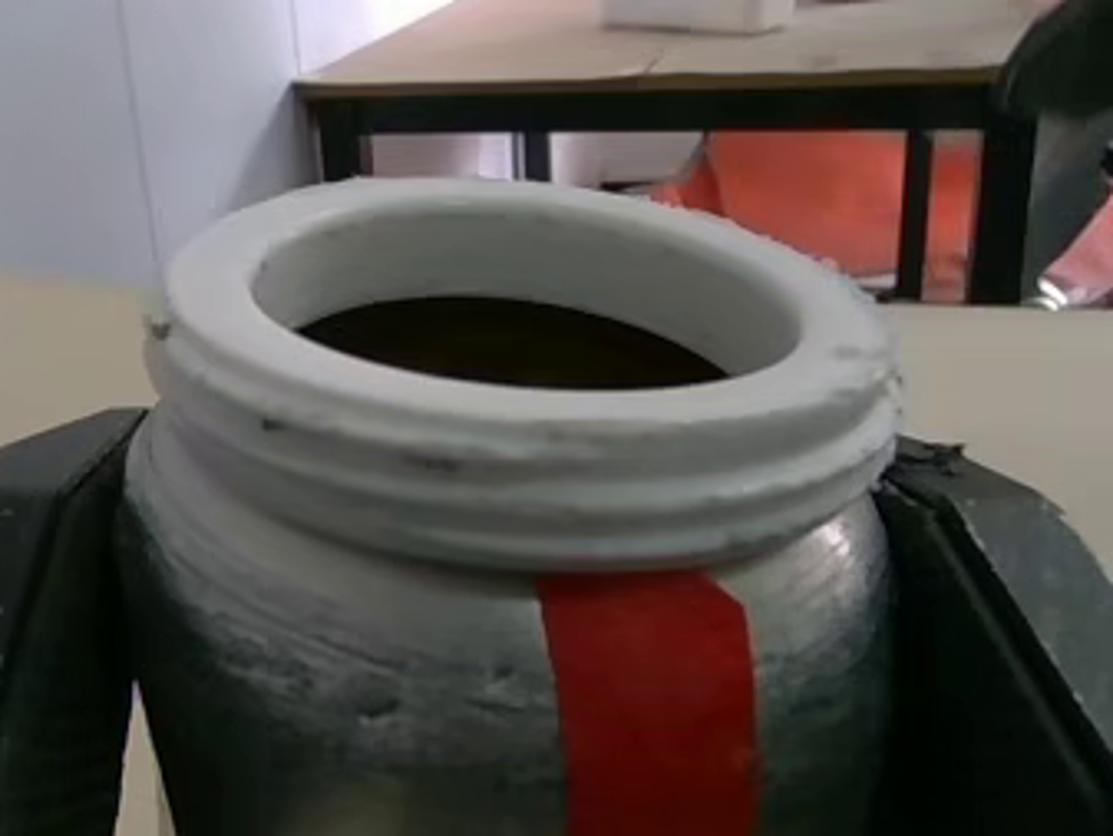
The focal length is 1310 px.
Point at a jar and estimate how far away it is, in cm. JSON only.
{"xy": [520, 669], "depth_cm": 6.4}
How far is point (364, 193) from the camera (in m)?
0.088
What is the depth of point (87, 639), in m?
0.077
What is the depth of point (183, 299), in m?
0.075
